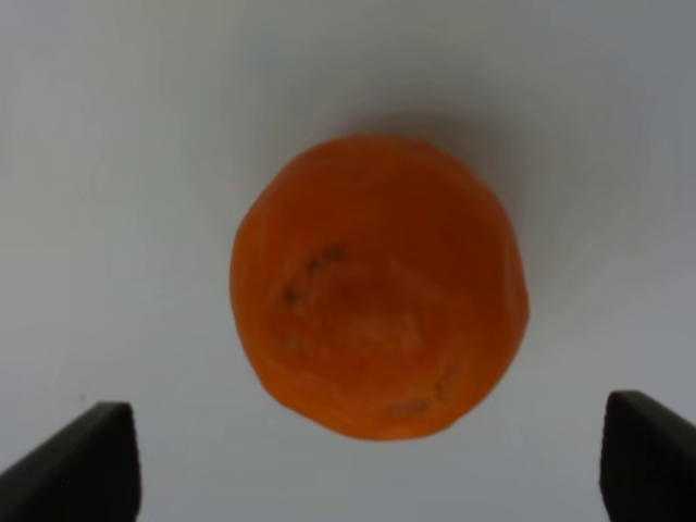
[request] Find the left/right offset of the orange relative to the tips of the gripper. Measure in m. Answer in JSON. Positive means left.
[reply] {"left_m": -0.002}
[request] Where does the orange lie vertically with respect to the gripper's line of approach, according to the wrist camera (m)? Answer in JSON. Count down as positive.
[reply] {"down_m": -0.018}
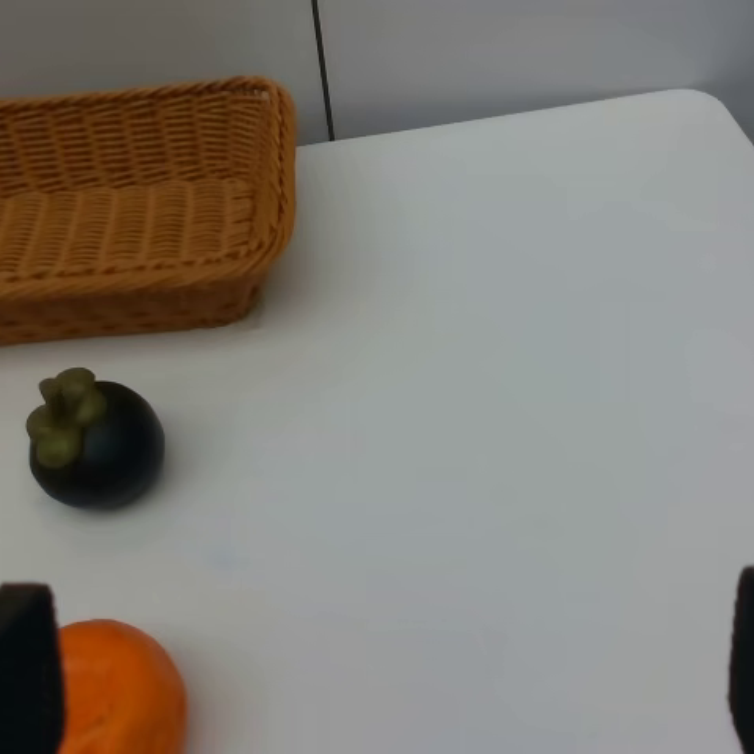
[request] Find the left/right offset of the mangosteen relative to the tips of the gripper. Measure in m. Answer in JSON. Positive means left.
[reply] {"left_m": 0.129}
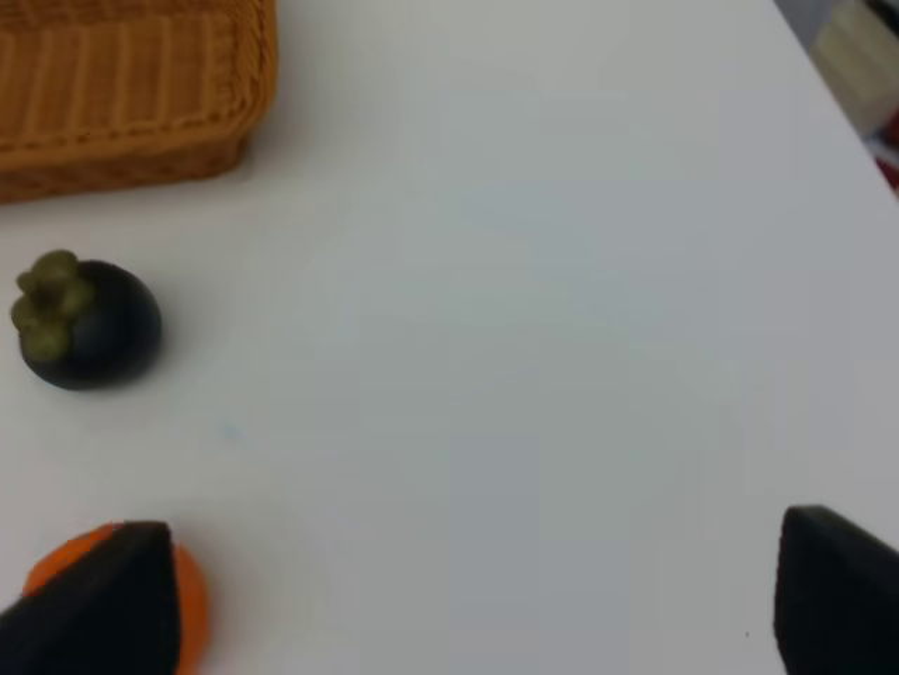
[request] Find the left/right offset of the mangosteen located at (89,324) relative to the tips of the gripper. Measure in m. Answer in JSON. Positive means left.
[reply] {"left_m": 0.163}
